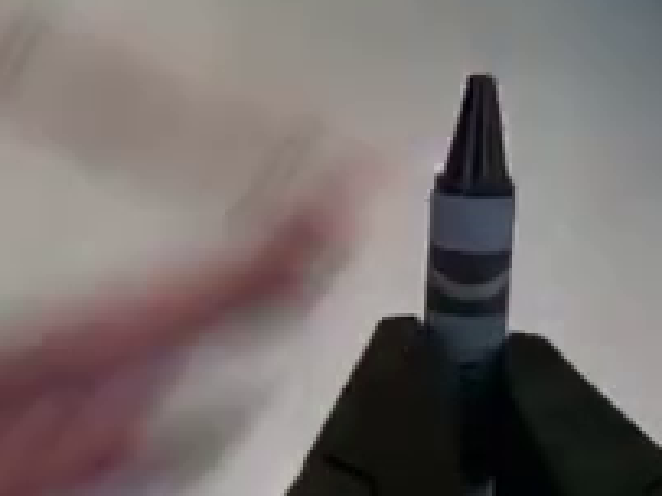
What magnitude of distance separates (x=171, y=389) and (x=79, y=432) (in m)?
0.018

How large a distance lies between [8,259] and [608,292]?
12.8 centimetres

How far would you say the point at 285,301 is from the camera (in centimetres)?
21.6

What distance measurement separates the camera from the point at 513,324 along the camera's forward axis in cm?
22.5

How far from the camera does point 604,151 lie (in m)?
0.250

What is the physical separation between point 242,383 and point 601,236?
9.0 cm

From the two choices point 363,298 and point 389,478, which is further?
point 363,298

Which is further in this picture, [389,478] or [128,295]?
[128,295]

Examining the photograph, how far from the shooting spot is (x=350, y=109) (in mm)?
235

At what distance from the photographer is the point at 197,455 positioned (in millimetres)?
202

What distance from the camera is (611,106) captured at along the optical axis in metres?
0.256

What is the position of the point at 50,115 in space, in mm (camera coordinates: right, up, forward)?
(-58, 27, 219)

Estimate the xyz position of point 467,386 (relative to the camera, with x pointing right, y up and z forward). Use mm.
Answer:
(12, -12, 93)

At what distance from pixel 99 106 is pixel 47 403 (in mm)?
63

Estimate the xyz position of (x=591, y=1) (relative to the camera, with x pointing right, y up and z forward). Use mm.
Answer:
(66, 63, 264)

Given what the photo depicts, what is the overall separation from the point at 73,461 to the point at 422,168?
3.79 inches

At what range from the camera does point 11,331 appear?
0.202 m

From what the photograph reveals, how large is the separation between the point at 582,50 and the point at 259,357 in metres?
0.115

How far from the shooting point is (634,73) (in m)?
0.262

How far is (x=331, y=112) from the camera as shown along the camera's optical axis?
233 mm
